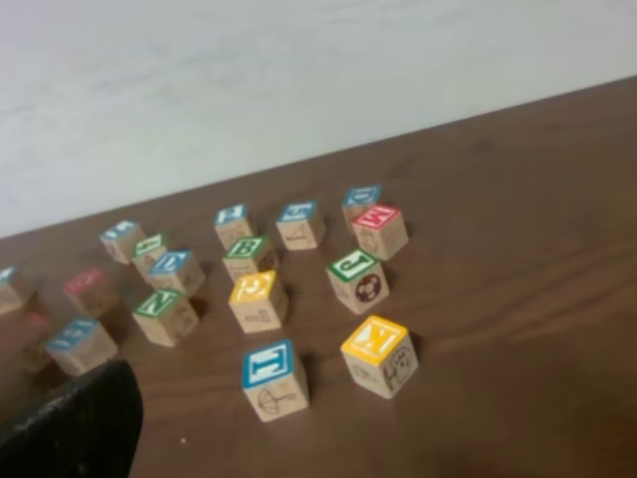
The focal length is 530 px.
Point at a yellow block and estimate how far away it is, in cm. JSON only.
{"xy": [380, 352], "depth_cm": 29.2}
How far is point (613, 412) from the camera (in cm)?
26.1
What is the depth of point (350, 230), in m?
0.46
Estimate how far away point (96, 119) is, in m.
0.59
